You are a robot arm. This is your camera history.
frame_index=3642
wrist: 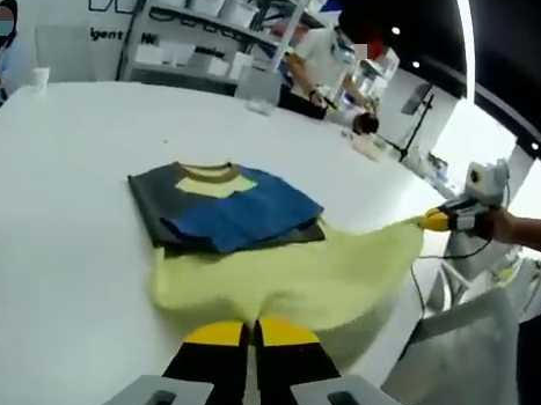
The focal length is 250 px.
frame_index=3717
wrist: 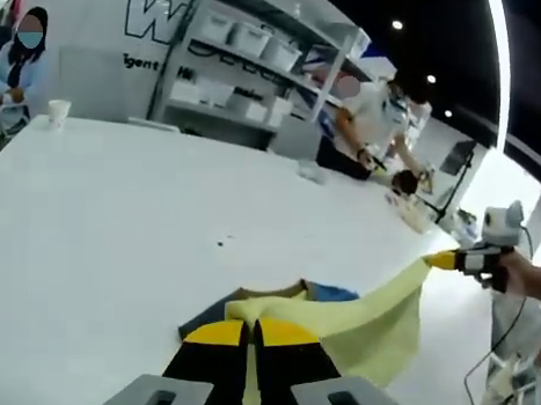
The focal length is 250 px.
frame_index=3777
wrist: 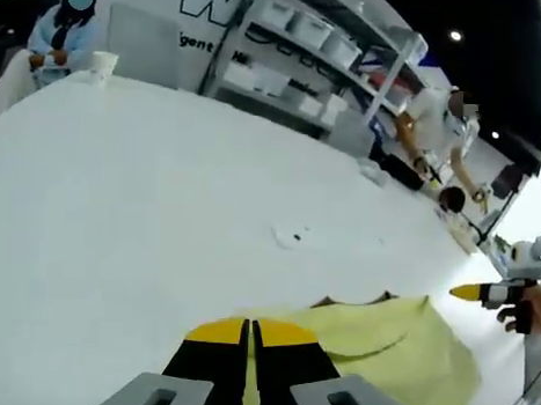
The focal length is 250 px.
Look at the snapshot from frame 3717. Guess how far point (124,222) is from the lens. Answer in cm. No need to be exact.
That's 33 cm.

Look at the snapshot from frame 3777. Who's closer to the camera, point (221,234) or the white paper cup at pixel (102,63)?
I'd say point (221,234).

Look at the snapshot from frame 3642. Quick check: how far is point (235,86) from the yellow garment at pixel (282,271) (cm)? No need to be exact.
Just about 297 cm.

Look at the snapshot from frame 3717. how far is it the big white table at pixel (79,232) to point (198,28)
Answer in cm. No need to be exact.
It's about 185 cm.

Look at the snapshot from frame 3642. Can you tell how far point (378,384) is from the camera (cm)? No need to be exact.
22 cm from the camera.

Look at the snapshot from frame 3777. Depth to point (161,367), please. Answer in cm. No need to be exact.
Approximately 12 cm.

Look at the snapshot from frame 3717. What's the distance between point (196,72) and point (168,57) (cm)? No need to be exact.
Just about 33 cm.

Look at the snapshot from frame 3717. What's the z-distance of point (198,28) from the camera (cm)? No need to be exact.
Approximately 148 cm.

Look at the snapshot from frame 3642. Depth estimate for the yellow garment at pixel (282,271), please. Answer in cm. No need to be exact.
Roughly 32 cm.

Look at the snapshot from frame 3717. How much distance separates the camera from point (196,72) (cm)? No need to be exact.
Somewhere near 206 cm.

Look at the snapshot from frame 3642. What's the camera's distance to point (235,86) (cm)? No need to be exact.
Depth: 282 cm.

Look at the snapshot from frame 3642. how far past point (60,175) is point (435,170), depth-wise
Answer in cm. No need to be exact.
Something like 294 cm.

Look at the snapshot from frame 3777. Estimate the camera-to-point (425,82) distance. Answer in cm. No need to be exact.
219 cm or so.

